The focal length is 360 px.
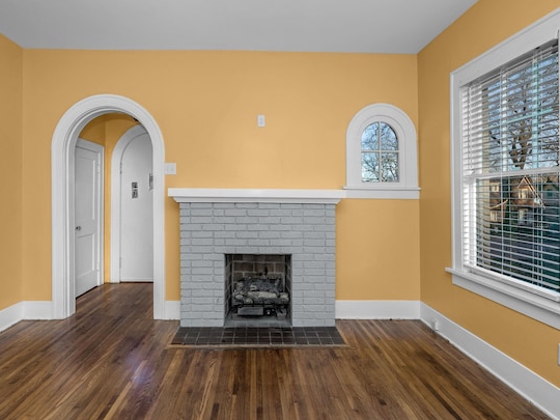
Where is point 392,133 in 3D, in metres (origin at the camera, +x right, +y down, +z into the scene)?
(1.16, -0.79, 3.68)

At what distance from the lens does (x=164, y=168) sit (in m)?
3.63

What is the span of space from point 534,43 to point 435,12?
38.7 inches

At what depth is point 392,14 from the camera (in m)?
2.88

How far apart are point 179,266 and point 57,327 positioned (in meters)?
1.21

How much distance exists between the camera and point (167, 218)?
144 inches

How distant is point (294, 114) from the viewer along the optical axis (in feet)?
11.9

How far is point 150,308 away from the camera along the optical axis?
3961 mm

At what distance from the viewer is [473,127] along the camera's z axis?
276 centimetres

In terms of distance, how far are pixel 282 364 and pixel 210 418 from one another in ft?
2.50

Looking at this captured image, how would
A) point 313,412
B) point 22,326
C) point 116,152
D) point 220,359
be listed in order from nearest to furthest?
1. point 313,412
2. point 220,359
3. point 22,326
4. point 116,152

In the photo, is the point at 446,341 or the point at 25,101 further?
the point at 25,101

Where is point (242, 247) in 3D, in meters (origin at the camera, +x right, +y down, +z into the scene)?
(-0.35, 0.35, 3.45)

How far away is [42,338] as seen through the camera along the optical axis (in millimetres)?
3174

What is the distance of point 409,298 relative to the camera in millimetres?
3648

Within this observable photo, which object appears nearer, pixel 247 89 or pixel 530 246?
pixel 530 246

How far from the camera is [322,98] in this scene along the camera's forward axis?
3630mm

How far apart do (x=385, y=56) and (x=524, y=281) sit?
97.5 inches

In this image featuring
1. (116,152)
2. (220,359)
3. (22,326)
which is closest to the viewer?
(220,359)

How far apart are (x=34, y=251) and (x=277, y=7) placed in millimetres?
3218

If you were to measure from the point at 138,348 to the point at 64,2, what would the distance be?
8.95ft

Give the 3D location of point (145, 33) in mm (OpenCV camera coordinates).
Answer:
(-1189, -1565, 3251)
